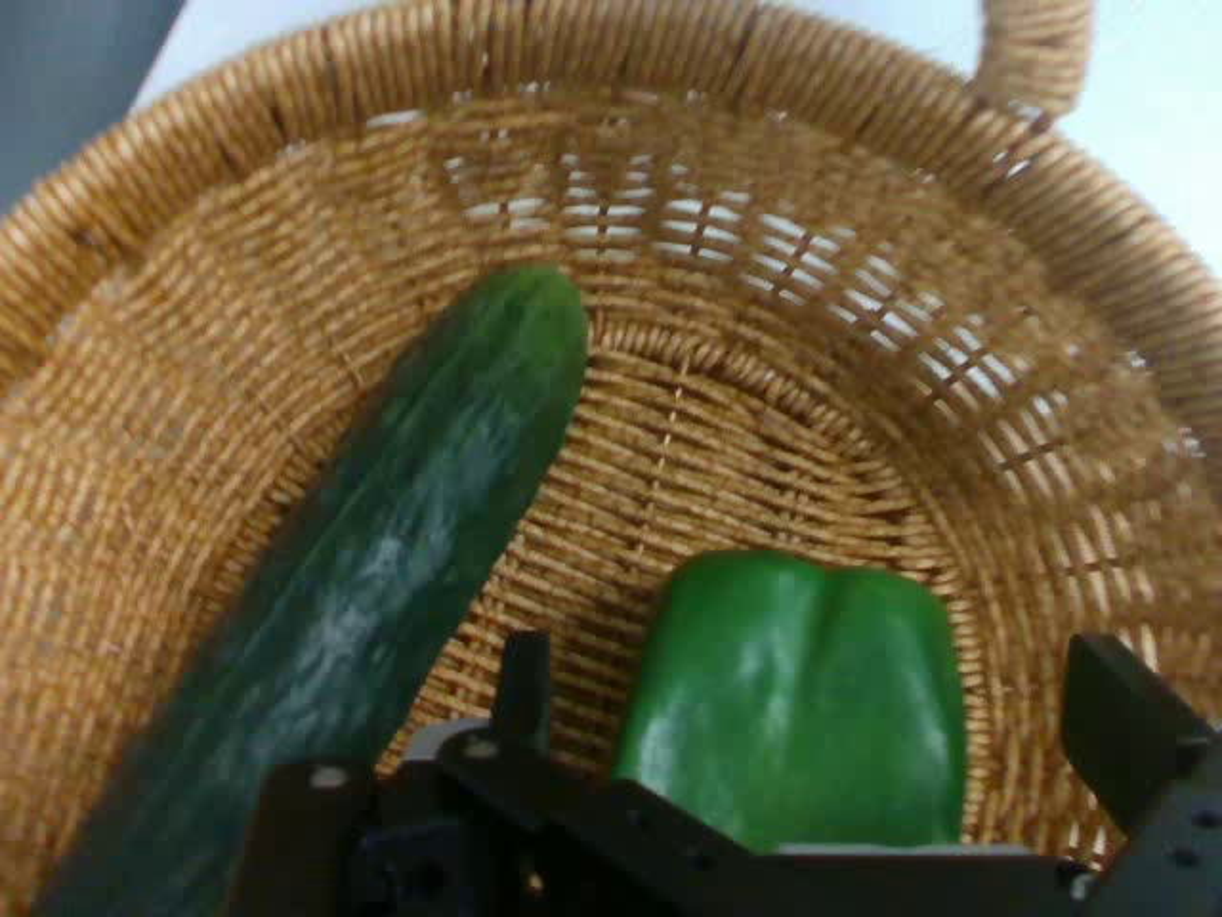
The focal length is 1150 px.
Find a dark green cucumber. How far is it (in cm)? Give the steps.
Position in the image: (382, 612)
Opposite edges: (258, 568), (423, 681)
Span in the image = √((423 - 258)² + (681 - 568)²) = 200 px
True span ≈ 3.9 cm
Depth = focal length × true span / span in the image = 1150 × 3.9 / 200 = 22.4 cm
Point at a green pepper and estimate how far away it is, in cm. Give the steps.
Position in the image: (802, 698)
Opposite edges: (631, 702), (963, 702)
Span in the image = 963 - 631 = 332 px
True span ≈ 5.9 cm
Depth = focal length × true span / span in the image = 1150 × 5.9 / 332 = 20.4 cm
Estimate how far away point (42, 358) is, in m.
0.244
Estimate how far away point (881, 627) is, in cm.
20.9
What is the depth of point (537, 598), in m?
0.263
